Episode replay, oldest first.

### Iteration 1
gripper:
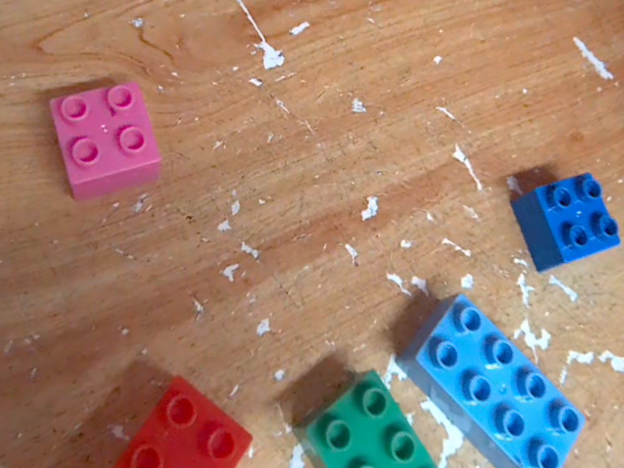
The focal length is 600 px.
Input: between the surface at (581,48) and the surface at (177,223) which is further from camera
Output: the surface at (581,48)

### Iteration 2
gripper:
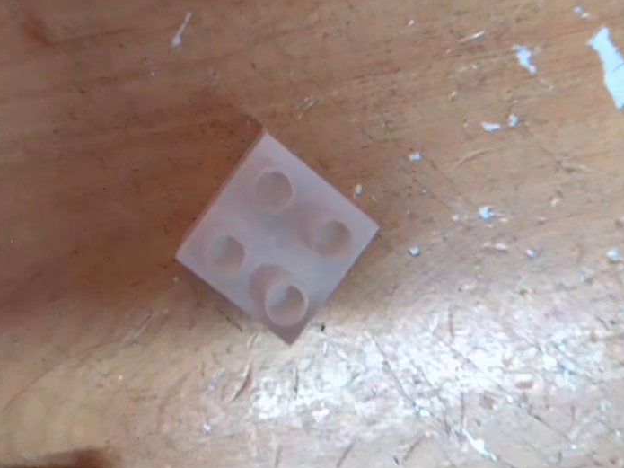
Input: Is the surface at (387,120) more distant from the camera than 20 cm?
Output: no
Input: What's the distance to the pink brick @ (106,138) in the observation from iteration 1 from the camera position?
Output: approx. 21.4 cm
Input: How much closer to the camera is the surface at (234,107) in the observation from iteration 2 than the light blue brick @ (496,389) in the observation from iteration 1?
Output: 8.9 cm
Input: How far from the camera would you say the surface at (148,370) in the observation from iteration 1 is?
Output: approx. 21.9 cm
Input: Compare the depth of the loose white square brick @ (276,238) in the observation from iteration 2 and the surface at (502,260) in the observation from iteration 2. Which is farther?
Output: the surface at (502,260) in the observation from iteration 2
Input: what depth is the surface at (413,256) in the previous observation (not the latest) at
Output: approx. 25.7 cm
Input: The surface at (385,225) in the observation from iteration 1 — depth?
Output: approx. 25.7 cm
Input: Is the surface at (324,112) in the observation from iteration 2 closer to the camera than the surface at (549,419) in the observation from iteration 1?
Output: yes
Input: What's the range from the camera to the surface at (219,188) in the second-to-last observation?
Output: approx. 24.2 cm
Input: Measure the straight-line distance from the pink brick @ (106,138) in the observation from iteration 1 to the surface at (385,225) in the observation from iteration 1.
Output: approx. 11.7 cm
